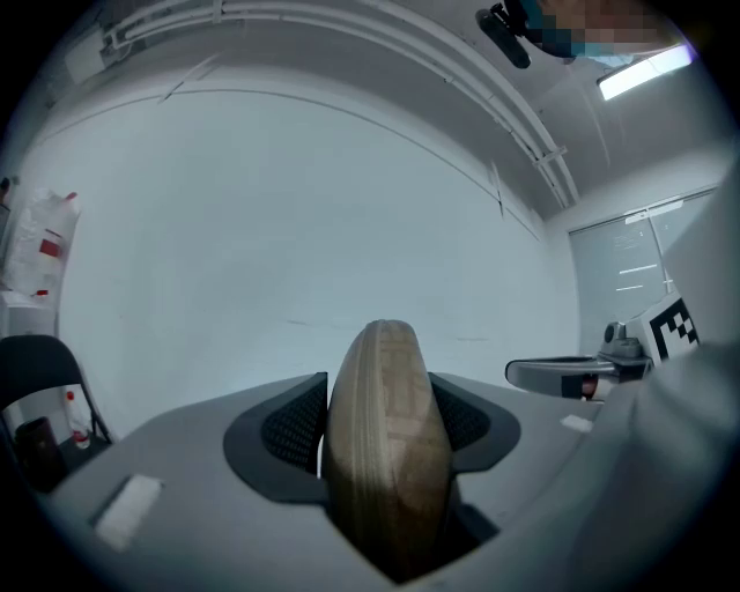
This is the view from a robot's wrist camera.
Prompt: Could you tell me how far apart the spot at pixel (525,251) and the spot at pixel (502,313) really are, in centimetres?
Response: They're about 77.3 cm apart.

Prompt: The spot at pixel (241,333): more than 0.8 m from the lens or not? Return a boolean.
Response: False

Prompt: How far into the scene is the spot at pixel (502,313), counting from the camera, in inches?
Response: It's roughly 37.1 in from the lens.

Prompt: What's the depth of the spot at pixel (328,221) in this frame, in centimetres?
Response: 58.1 cm, roughly.

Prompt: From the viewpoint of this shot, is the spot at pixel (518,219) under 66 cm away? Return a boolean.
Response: False

